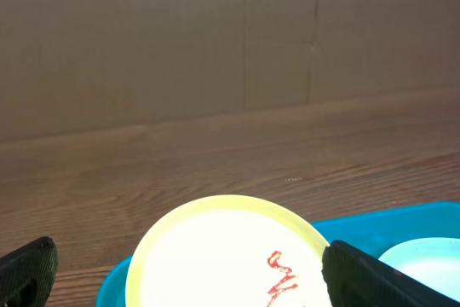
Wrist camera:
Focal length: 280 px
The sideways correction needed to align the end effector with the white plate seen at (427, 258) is 217mm right.
